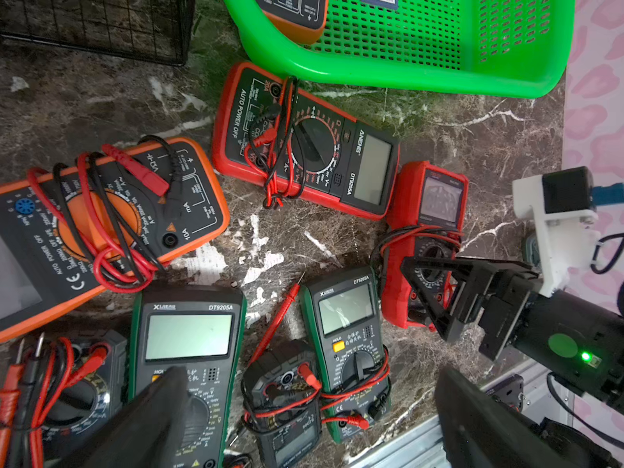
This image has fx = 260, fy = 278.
Is the green-edged multimeter @ (188,320) the wrong answer to 'which is more to the left in this image, the green-edged multimeter @ (188,320) or the orange multimeter @ (20,272)?'

yes

If I poke the red multimeter @ (428,208) on its left side, will it slide toward the centre of the photo?

no

Which way, leftward or rightward in the camera's view, must the green-edged multimeter @ (188,320) be slid to knock into the red multimeter @ (428,208)?

rightward

